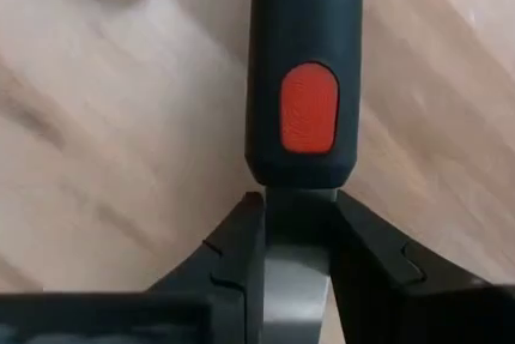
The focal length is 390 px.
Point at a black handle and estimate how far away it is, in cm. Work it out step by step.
Pixel: (303, 103)
Endpoints: (250, 53), (359, 56)
Size in pixels = √((359 − 250)² + (56 − 53)²) = 109 px
Actual size ≈ 2.4 cm
Depth = focal length × actual size ÷ size in pixels = 390 × 2.4 ÷ 109 = 8.6 cm
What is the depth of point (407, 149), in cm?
11.4
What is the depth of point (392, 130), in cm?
11.4
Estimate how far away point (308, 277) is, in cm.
9.8
